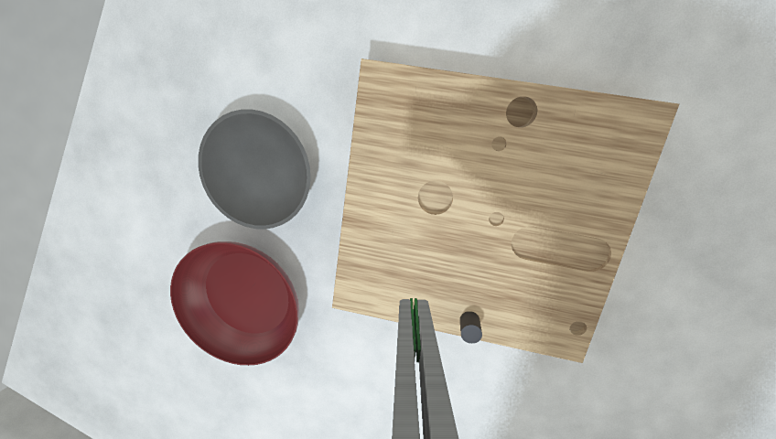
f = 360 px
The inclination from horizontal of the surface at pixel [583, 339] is 1 deg.
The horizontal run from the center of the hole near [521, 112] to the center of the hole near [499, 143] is 2.3 centimetres.
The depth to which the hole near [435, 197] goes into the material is 0.6 centimetres.
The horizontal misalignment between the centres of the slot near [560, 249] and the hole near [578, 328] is 6.3 centimetres.
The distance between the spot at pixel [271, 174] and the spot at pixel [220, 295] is 12.7 centimetres.
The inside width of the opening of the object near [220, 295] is 11.2 centimetres.
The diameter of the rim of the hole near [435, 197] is 2.4 centimetres.
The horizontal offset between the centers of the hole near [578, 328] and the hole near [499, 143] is 14.5 centimetres.
